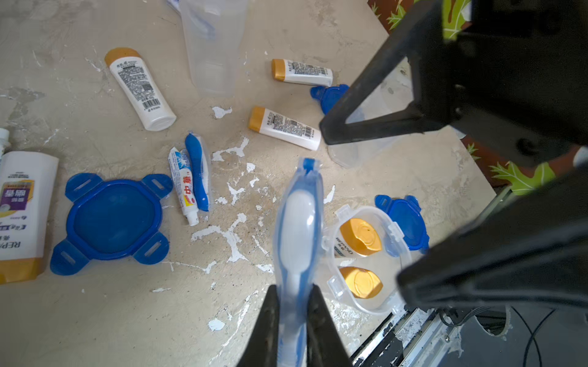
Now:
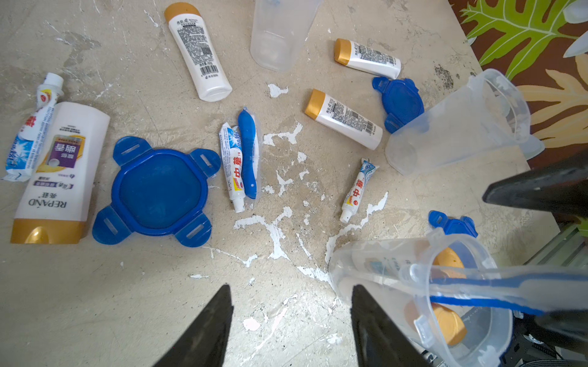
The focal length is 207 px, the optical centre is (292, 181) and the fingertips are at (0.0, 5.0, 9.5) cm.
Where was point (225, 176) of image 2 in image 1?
[177, 195]
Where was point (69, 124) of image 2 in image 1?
[17, 171]
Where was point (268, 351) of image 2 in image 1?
[235, 346]
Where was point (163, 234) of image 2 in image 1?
[121, 257]
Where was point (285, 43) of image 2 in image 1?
[224, 70]
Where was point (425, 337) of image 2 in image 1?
[337, 292]
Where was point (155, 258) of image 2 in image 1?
[116, 280]
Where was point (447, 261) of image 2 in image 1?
[362, 231]
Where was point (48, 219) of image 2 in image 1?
[3, 260]
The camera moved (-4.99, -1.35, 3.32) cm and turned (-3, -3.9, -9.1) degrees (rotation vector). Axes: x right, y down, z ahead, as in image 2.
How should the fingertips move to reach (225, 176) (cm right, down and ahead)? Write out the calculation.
Match in image 1: (177, 195)
Lens distortion: small
Corrected for the turn = (177, 195) rotated by (3, 3.9, 9.1) degrees = (195, 167)
Disparity in x = 195 - 225 = -30 px
Pixels from centre = 195 - 292 = -97 px
Depth = (focal length * move right - pixels from centre * move ahead) / disparity = (207 * (-4.99) - (-97) * 3.32) / (-30) = (-1032.93 - (-322.04)) / (-30) = -710.89 / (-30) = 23.7 cm
Right of the camera = (x - centre x) * depth / focal length = (225 - 292) * 23.7 / 207 = -7.7 cm
Down from the camera = (y - centre y) * depth / focal length = (176 - 181) * 23.7 / 207 = -0.6 cm
Offset = (right, down, depth) - fingertips = (-7.7, -0.6, 23.7) - (0.0, 5.0, 9.5) = (-7.7, -5.6, 14.2) cm
Between the fingers? no
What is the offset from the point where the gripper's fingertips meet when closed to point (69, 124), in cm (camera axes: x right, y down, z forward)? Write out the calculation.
Match in image 1: (17, 171)
Lens distortion: small
Corrected for the turn = (17, 171) rotated by (3, 3.9, 9.1) degrees = (56, 122)
Disparity in x = 56 - 69 = -13 px
Pixels from centre = 56 - 292 = -236 px
Depth = (focal length * move right - pixels from centre * move ahead) / disparity = (207 * (-4.99) - (-236) * 3.32) / (-13) = (-1032.93 - (-783.52)) / (-13) = -249.41 / (-13) = 19.2 cm
Right of the camera ~ -20.7 cm
Down from the camera ~ -5.0 cm
Offset = (right, down, depth) - fingertips = (-20.7, -5.0, 19.2) - (0.0, 5.0, 9.5) = (-20.7, -10.0, 9.7) cm
Between the fingers? no
